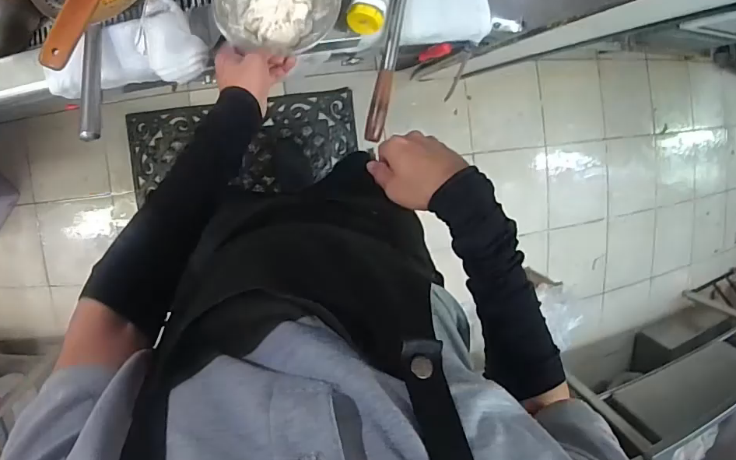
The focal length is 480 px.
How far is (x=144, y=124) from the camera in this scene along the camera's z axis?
55.16 inches

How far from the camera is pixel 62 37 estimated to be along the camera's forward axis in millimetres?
441

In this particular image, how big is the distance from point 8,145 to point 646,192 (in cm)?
256.8

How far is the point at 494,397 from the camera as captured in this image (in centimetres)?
28.1

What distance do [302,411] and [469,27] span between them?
69.1cm

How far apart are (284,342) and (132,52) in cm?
56.5

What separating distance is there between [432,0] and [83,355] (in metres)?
0.694

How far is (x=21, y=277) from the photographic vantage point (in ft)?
4.700

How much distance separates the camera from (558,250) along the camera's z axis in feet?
5.834

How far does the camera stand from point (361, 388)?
259mm

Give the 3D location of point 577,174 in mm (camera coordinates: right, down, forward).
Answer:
(834, -190, 1747)

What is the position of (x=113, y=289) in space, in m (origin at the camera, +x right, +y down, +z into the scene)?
(-0.219, 0.056, 0.375)

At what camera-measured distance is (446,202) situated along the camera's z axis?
1.509 feet

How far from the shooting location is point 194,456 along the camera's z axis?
209mm

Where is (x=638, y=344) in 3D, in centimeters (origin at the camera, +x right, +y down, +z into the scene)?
(128.3, 53.5, 192.0)

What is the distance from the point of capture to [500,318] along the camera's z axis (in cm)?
45.1
